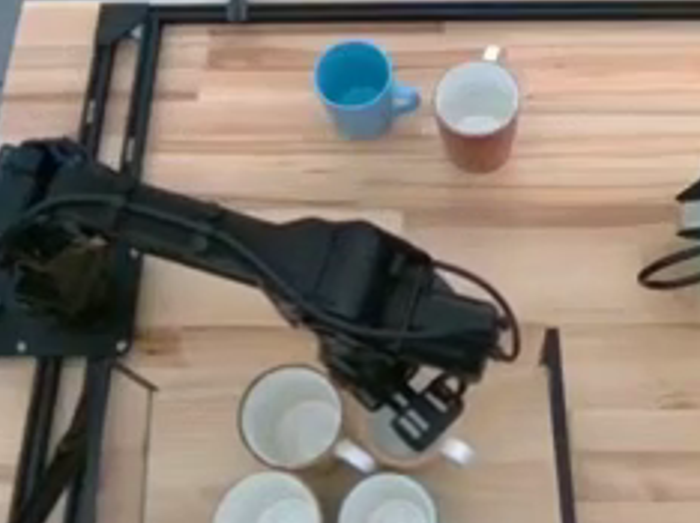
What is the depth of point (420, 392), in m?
0.77
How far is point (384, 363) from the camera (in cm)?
75.3
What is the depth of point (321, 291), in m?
0.62
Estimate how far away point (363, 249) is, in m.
0.63
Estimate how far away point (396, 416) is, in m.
0.75
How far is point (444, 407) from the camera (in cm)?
76.0
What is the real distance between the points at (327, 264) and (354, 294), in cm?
2.7
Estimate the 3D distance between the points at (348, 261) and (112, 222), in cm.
15.6
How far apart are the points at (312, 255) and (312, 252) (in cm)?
0.2
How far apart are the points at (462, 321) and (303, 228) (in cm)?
12.9
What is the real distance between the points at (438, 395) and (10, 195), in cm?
35.1
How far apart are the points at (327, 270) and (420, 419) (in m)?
0.19
